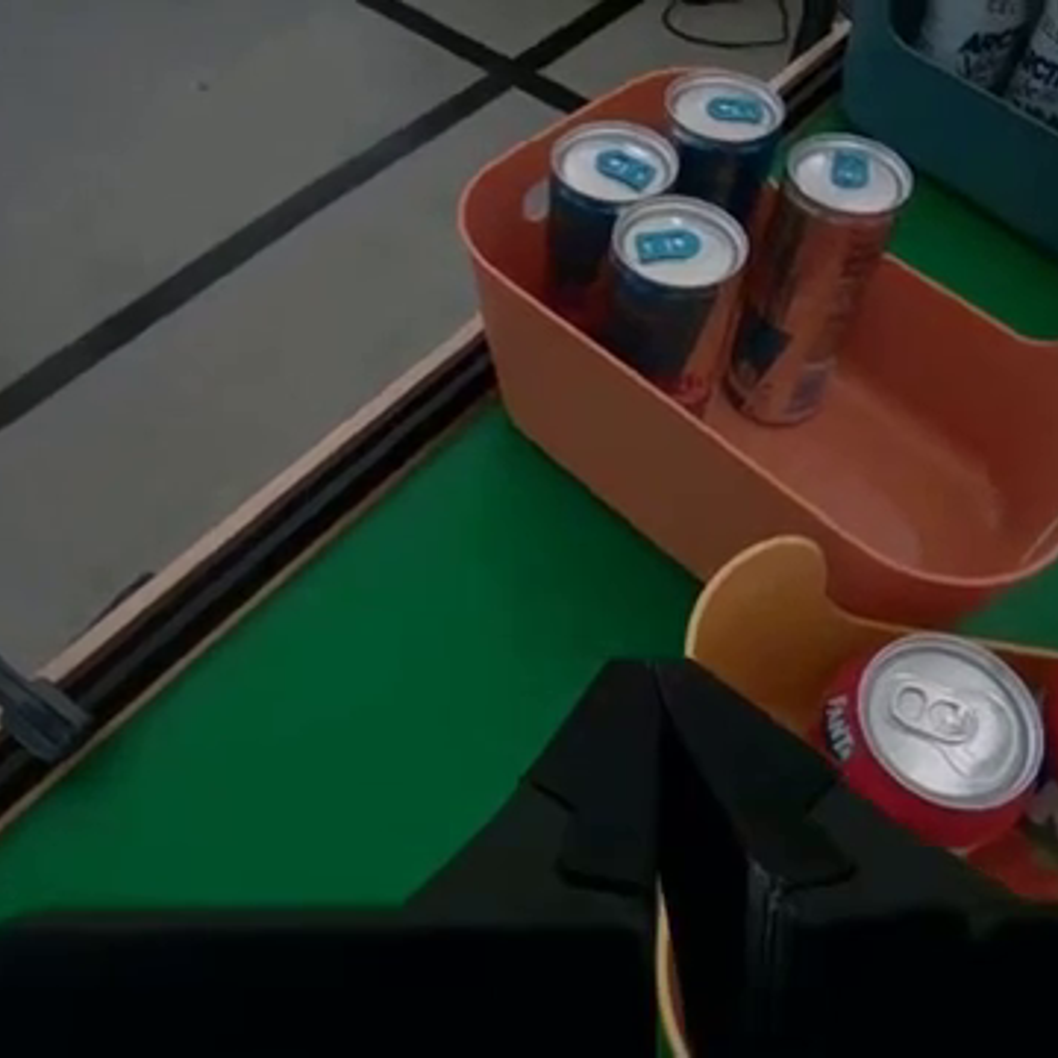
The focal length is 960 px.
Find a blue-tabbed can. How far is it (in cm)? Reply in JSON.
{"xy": [724, 104], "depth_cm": 41.9}
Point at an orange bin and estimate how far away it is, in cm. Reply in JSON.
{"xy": [977, 439], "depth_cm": 47.0}
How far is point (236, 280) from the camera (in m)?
1.726
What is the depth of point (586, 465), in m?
0.438
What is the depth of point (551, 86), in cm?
211.9
